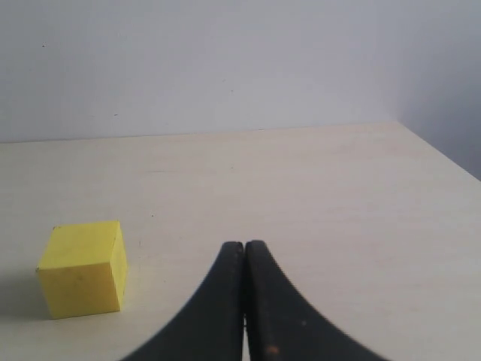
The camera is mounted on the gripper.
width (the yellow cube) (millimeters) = 74
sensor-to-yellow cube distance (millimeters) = 297
